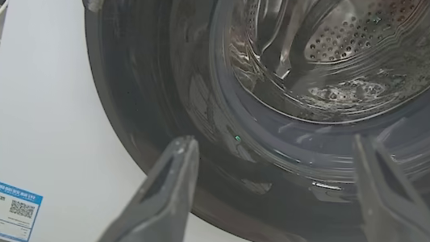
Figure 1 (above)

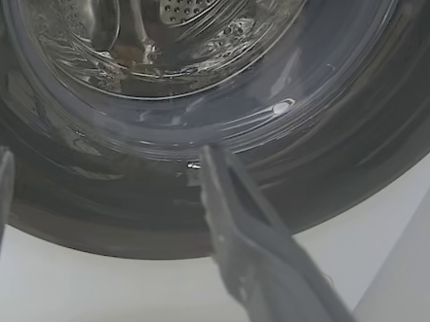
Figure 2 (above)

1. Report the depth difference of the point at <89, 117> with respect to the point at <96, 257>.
-89 millimetres.
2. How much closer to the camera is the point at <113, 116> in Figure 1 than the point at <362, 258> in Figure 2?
243 millimetres.
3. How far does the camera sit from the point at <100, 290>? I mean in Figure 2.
530 millimetres.
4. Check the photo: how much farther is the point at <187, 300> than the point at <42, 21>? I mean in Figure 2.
232 millimetres.
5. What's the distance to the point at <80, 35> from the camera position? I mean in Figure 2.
388 millimetres.
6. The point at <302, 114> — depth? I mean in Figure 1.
464 millimetres.
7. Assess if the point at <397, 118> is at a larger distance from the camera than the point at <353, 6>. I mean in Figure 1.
Yes.
